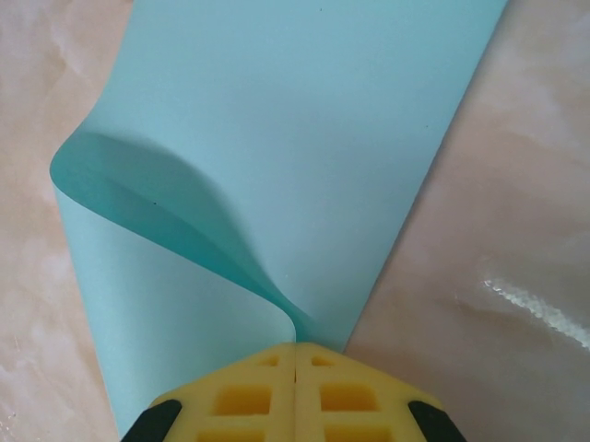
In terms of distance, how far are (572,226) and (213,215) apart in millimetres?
84

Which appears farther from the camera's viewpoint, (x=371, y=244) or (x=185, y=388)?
(x=371, y=244)

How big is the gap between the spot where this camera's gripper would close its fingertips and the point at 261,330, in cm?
1.2

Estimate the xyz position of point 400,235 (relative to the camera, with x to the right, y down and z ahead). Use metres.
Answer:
(0.025, 0.002, 0.087)

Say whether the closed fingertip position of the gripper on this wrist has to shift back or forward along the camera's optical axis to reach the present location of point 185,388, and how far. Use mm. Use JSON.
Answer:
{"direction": "back", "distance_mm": 25}

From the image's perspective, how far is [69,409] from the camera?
0.120 meters

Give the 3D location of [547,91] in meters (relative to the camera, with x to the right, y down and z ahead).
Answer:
(0.054, -0.029, 0.077)

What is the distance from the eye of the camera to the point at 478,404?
8.4 centimetres

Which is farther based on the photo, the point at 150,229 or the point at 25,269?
the point at 25,269

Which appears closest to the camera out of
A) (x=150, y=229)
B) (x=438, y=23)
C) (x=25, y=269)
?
(x=438, y=23)

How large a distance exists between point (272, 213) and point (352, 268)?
0.024m

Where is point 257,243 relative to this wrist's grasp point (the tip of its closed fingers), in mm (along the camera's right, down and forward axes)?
(-10, -30, 1)

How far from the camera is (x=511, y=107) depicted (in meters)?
0.080

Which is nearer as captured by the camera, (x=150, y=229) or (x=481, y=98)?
(x=481, y=98)

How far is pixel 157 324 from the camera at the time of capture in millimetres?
104

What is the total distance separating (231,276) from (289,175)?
0.031 meters

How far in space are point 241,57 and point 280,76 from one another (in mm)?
13

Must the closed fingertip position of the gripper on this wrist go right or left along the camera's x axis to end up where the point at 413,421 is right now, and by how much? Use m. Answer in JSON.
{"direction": "right", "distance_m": 0.018}

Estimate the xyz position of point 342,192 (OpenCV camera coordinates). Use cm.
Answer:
(1.2, -0.8, 8.9)

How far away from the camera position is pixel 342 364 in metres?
0.077

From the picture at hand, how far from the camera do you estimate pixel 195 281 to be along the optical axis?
0.100m

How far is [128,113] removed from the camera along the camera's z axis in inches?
4.12

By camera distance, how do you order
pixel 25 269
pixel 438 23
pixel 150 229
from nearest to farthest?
pixel 438 23 → pixel 150 229 → pixel 25 269

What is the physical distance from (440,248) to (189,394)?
6.2cm

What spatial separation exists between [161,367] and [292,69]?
0.295 ft

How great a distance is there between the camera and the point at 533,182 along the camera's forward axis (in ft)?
0.259

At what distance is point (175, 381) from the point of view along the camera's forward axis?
103mm
